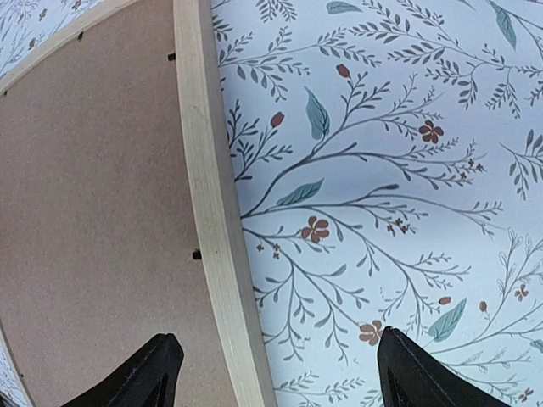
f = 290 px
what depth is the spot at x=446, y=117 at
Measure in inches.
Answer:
around 5.8 inches
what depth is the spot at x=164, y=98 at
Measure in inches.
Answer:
around 6.3 inches
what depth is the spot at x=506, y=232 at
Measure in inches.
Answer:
around 5.5 inches
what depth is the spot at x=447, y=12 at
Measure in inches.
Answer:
around 5.6 inches
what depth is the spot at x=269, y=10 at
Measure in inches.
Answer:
around 6.5 inches
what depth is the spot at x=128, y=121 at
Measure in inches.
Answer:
around 6.5 inches
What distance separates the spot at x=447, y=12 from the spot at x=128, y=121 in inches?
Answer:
around 8.9 inches
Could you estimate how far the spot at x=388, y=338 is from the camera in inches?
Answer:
around 3.5 inches
